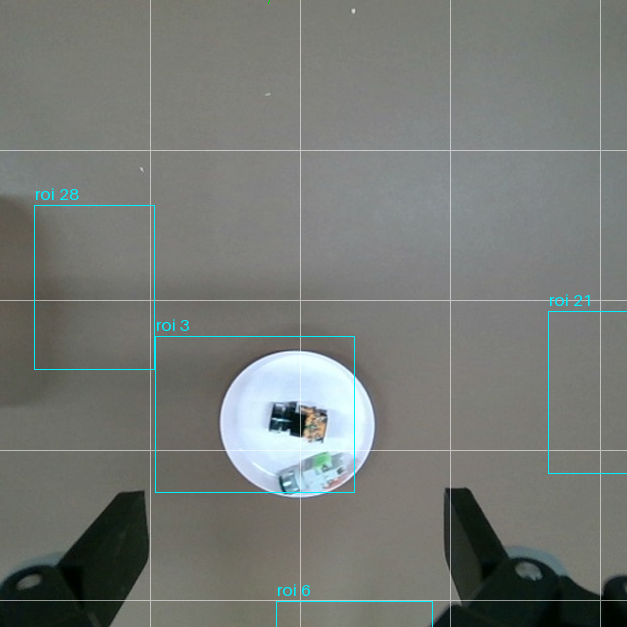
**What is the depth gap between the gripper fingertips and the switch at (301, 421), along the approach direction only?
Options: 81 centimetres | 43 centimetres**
43 centimetres

